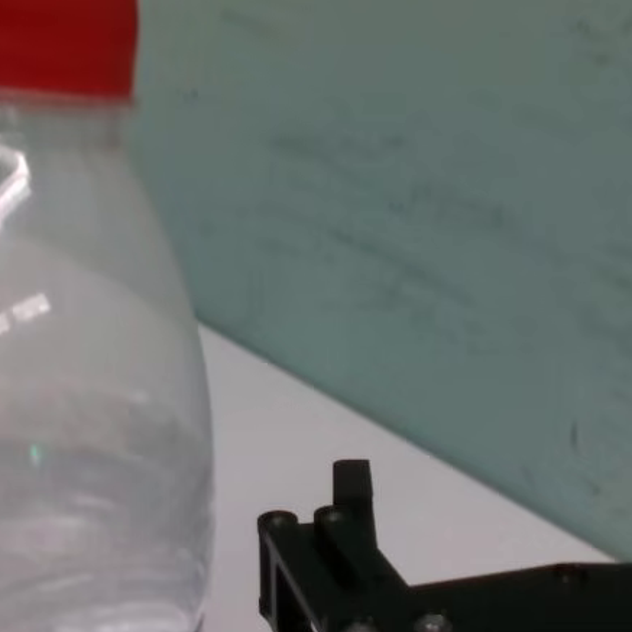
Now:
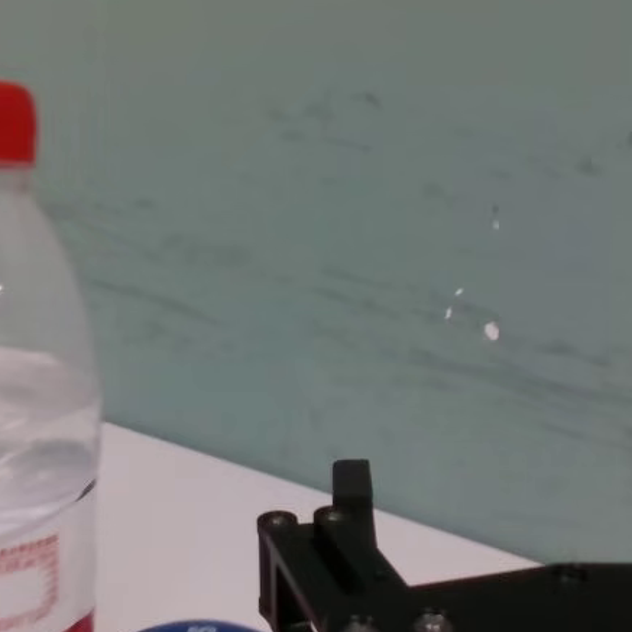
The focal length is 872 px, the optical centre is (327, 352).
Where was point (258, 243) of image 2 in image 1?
[486, 204]
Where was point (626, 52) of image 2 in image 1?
out of view
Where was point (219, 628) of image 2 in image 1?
out of view
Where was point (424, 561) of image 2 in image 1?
out of view
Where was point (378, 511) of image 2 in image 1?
hidden
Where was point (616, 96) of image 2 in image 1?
out of view
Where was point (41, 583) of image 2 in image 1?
out of view
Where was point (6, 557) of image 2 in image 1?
out of view
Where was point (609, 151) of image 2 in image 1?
out of view
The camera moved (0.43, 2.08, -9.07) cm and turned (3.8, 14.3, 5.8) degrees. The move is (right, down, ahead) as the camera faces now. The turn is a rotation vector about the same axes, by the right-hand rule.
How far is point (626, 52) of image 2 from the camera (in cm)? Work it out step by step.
Same point in image 1: out of view, so can't triangulate
Depth by eye ≈ 41.5 cm
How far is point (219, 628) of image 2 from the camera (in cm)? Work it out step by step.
Same point in image 1: out of view, so can't triangulate
Depth by eye ≈ 32.5 cm
